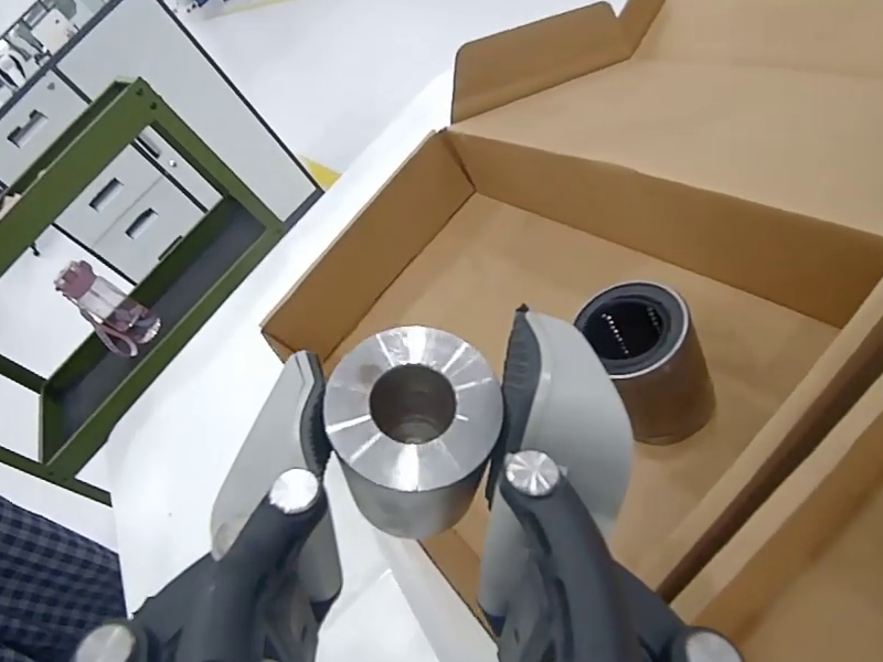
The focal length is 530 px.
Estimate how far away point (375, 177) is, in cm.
56.6
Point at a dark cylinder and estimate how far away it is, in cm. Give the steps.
Location: (640, 331)
Edge pixels: (615, 285), (693, 433)
Span in the image = √((693 - 615)² + (433 - 285)²) = 167 px
Actual span ≈ 8.1 cm
Distance from the camera = focal length × actual span / span in the image = 530 × 8.1 / 167 = 25.7 cm
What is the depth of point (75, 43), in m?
1.447
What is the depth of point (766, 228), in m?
0.230
